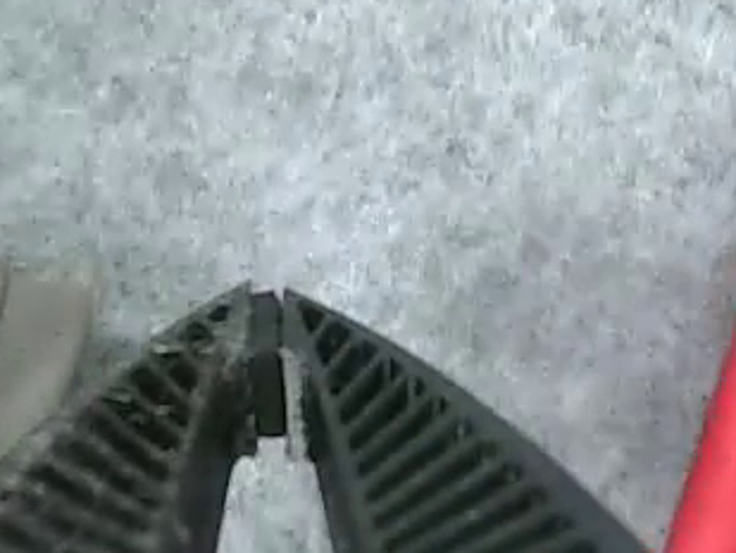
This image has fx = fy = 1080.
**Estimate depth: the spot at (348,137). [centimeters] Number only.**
16.8

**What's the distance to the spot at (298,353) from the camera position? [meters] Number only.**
0.124

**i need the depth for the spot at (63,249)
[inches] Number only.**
6.4

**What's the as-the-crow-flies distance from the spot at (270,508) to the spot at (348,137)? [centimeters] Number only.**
5.9

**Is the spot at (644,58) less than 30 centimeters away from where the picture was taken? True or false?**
true

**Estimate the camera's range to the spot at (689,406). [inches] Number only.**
7.1

